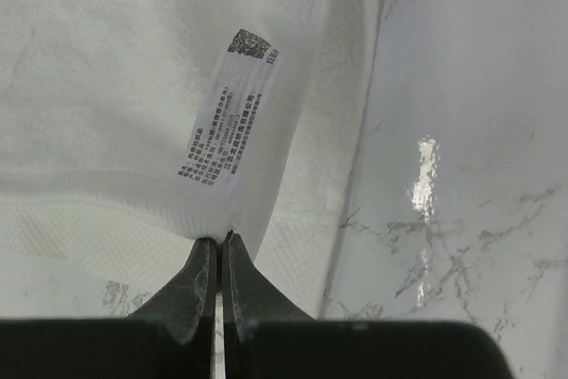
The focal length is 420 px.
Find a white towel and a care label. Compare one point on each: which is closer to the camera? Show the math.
White towel: pixel (54, 53), depth ≈ 25.4 cm
Care label: pixel (224, 124), depth ≈ 14.9 cm
Comparison: 14.9 < 25.4
Closer to the camera: care label
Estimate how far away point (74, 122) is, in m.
0.254
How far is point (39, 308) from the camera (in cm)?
32.4
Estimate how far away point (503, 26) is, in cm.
18.3
